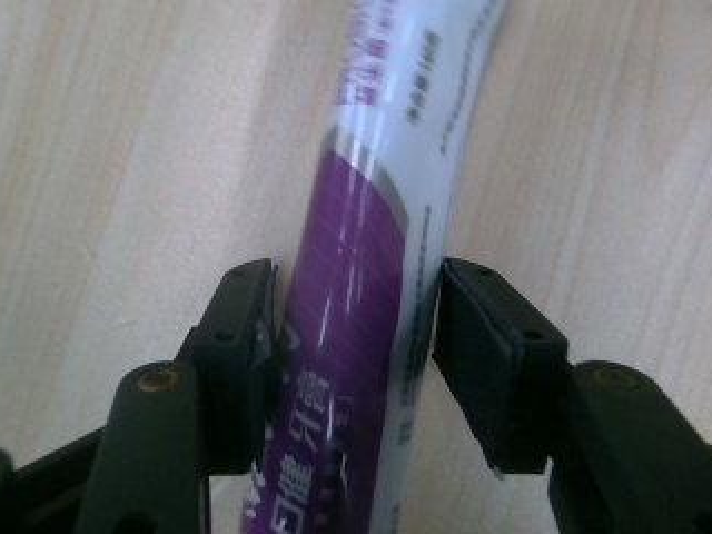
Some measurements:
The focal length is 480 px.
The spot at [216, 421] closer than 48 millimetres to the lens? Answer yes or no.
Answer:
No.
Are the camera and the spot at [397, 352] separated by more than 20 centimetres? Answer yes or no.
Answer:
No.
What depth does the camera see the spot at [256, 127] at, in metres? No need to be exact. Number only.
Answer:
0.11
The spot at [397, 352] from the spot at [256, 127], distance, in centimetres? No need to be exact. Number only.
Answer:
6
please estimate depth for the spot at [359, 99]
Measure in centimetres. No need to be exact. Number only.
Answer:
9
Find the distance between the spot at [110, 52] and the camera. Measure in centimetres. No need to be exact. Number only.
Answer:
11
